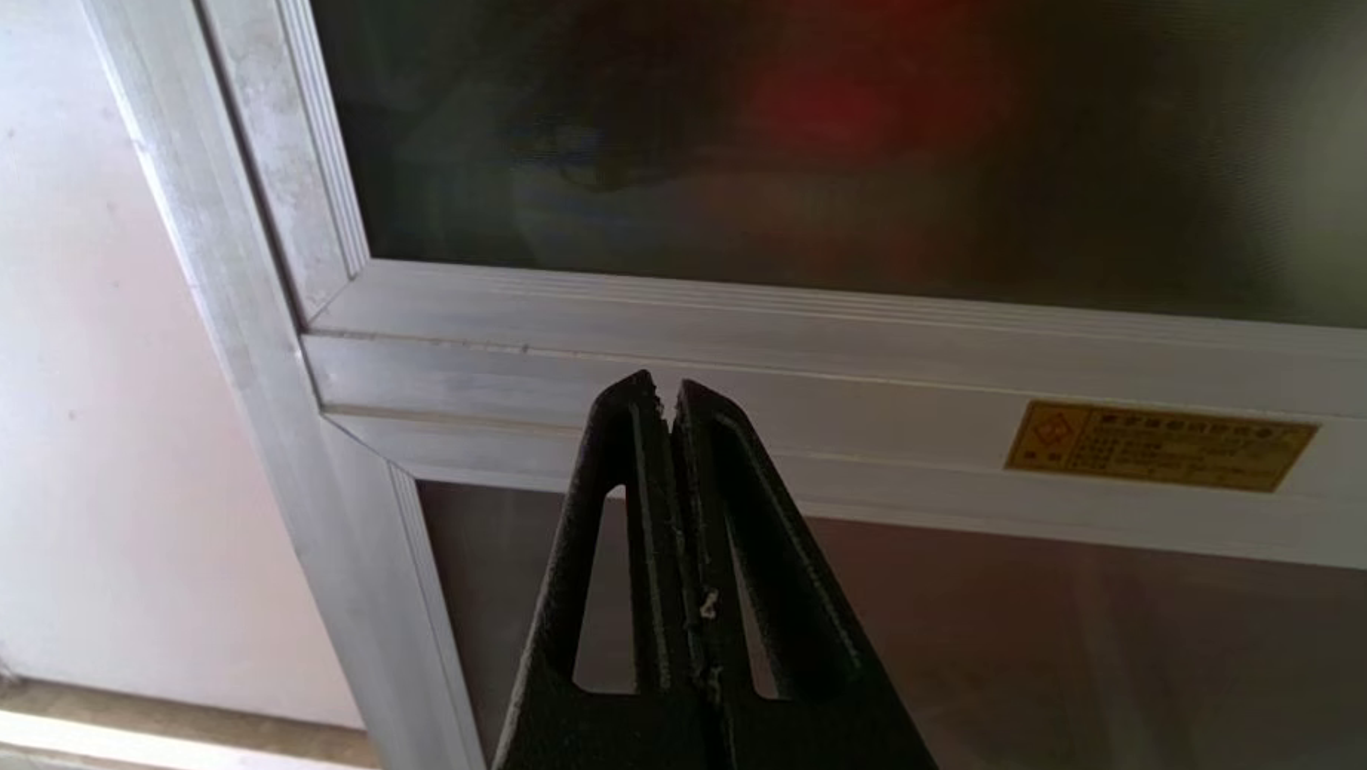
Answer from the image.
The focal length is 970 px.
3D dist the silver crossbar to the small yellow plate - 12 cm
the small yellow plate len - 9 cm
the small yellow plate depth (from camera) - 33 cm
